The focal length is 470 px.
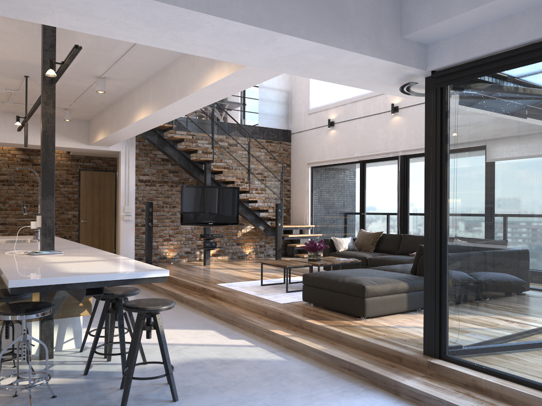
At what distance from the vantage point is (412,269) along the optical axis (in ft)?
17.3

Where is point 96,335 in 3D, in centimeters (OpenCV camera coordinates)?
(-133, 96, 359)

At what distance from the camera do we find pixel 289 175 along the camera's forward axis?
432 inches

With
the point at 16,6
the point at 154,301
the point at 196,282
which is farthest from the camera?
the point at 196,282

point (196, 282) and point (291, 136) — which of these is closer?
point (196, 282)

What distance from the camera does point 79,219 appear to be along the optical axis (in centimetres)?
1011

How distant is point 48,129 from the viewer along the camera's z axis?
3920 millimetres

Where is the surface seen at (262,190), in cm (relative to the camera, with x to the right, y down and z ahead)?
(-18, -41, 943)

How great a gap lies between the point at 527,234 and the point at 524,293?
362 mm

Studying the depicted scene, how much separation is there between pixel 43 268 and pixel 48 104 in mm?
1771

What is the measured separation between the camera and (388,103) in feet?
27.9

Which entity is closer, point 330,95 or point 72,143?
point 72,143

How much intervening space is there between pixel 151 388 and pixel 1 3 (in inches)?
99.3

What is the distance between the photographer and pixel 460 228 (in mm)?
3259

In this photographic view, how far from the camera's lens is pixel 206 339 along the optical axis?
4.57 meters

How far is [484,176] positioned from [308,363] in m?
1.99

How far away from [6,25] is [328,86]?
6837 mm

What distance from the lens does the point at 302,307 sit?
16.8ft

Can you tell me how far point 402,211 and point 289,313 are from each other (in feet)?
13.6

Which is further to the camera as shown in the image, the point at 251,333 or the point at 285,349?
the point at 251,333

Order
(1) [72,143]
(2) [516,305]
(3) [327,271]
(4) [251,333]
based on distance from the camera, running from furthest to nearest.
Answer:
(1) [72,143] → (3) [327,271] → (4) [251,333] → (2) [516,305]

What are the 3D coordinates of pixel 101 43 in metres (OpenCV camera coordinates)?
(-1.64, -1.62, 4.53)

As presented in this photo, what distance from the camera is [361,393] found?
3.24m
